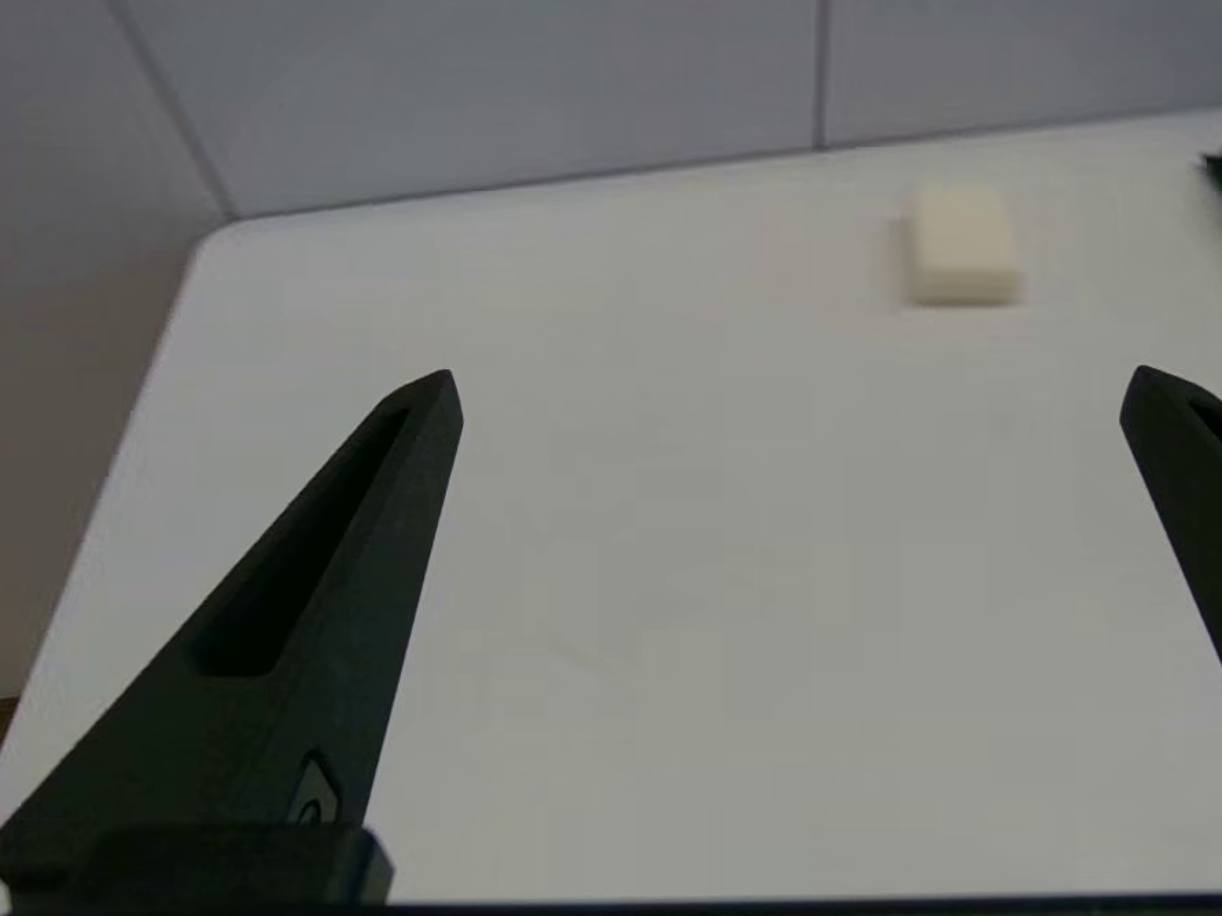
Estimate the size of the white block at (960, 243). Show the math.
Physical span ≈ 5.8 cm
Edge pixels: (911, 243), (1013, 243)
Span in the image = 1013 − 911 = 102 px
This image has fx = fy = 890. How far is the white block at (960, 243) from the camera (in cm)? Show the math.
Depth = focal length × physical span ÷ span in the image = 890 × 5.8 ÷ 102 = 50.6 cm
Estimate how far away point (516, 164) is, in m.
0.595
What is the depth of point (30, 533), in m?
0.805
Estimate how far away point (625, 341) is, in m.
0.504
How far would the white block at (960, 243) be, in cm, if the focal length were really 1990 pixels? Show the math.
Depth = focal length × physical span ÷ span in the image = 1990 × 5.8 ÷ 102 = 113.2 cm
